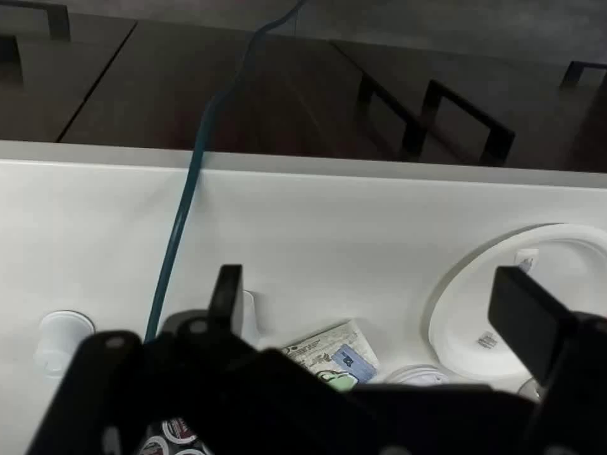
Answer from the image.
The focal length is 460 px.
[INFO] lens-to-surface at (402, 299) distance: 510 mm.
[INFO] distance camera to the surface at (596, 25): 1601 mm.
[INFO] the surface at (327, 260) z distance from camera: 461 mm.
